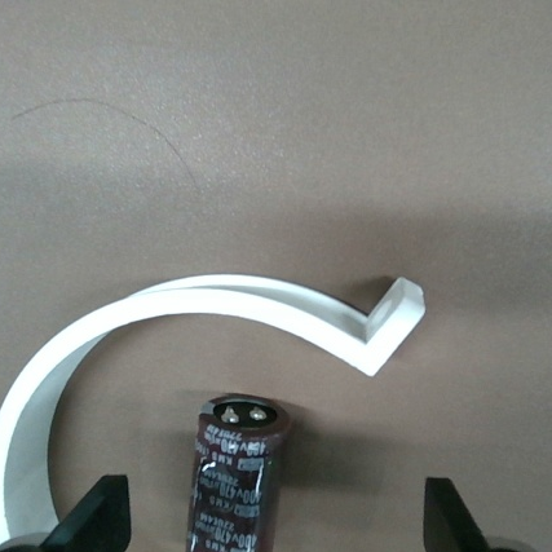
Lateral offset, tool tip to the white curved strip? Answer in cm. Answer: right 2.5cm
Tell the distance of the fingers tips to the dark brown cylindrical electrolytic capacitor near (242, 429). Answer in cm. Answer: 3.2cm
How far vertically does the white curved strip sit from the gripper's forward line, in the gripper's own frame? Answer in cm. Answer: up 5.7cm
